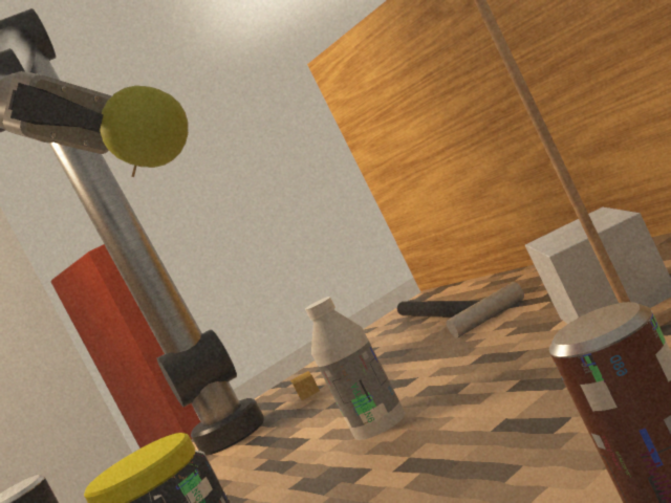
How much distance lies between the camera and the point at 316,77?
1517mm

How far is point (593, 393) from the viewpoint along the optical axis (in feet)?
1.29

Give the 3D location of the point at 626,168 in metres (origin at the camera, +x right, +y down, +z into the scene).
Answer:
(0.383, -0.110, 1.081)

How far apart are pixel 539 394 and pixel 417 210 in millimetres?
740

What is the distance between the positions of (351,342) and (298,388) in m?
0.34

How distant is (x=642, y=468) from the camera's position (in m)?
0.39

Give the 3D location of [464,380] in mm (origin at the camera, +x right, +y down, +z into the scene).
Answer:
(140, 140, 891)

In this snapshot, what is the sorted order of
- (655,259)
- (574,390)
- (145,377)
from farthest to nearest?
(145,377), (655,259), (574,390)

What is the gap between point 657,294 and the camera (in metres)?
0.81

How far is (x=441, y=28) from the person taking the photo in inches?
48.24

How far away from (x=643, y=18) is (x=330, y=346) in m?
0.54

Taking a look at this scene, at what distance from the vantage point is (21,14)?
120.3 cm

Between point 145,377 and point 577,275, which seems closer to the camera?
point 577,275

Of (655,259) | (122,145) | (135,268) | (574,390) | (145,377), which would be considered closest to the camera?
(574,390)

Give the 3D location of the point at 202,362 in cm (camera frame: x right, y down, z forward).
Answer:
(-18.0, 15.1, 111.8)

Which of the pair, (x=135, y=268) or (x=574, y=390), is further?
(x=135, y=268)

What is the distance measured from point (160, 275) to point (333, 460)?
0.43m

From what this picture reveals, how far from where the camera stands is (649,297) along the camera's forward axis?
80.9 cm

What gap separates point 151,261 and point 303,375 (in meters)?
0.27

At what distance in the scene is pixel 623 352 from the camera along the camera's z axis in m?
0.38

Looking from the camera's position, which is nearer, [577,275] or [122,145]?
[122,145]

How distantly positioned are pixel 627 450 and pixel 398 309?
38.85 inches

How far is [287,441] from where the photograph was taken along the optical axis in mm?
1001
